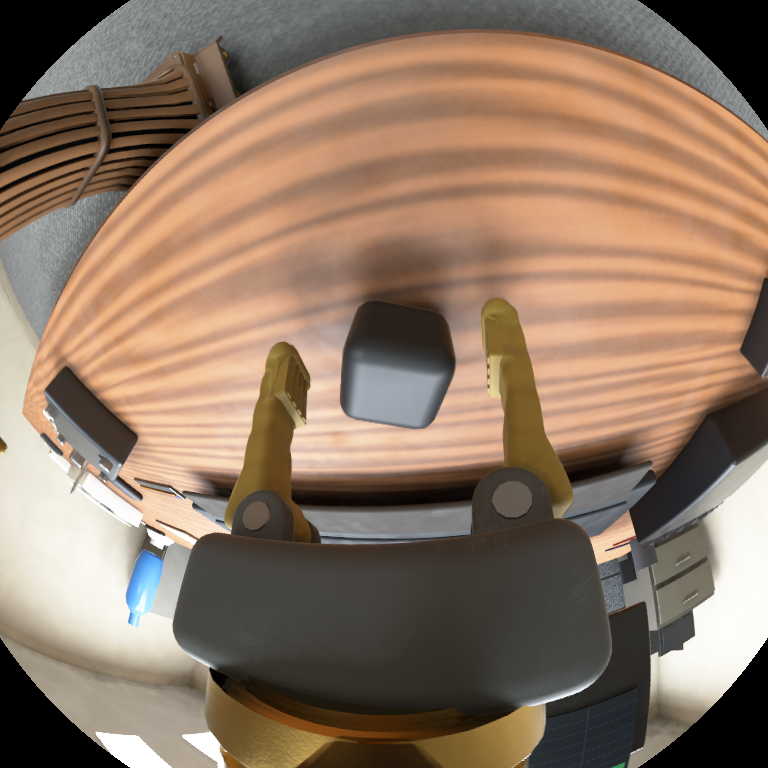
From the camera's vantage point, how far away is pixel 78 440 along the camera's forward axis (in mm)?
238

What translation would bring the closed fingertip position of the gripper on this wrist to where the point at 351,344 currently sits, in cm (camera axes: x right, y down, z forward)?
(-1.5, 0.4, -2.4)

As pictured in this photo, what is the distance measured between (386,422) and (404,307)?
0.057 metres

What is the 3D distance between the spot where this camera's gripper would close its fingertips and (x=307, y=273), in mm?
57

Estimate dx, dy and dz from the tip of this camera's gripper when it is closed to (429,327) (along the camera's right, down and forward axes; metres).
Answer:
(0.018, -0.006, -0.011)

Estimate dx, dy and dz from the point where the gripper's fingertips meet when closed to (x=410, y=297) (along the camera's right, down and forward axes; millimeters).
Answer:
(12, -25, 6)

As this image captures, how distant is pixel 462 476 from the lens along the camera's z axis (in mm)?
261

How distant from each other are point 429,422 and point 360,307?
6.6 centimetres

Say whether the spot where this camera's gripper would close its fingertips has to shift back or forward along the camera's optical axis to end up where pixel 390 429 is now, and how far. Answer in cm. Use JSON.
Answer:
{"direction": "forward", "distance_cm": 8.2}

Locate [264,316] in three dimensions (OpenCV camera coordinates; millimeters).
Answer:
(-73, -41, 154)

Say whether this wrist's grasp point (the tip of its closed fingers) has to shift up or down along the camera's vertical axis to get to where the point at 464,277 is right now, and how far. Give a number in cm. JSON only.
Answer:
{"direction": "up", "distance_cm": 3.4}

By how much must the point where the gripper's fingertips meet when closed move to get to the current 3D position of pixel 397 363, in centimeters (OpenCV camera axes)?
(0.3, 1.2, -2.5)

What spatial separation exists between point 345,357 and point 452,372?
0.148 feet

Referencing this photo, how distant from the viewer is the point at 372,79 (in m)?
0.066

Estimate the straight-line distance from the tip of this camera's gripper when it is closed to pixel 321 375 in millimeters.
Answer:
68

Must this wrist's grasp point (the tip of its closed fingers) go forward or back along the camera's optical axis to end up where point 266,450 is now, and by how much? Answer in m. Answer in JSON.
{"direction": "back", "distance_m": 0.048}

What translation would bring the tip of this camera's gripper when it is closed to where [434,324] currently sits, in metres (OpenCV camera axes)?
(0.021, -0.008, -0.009)

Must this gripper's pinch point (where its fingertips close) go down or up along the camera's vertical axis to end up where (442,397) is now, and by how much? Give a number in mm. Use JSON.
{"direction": "down", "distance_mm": 26}

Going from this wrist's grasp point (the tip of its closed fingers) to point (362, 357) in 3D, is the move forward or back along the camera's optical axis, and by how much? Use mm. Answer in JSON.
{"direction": "back", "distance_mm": 25}

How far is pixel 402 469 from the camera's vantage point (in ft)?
0.845
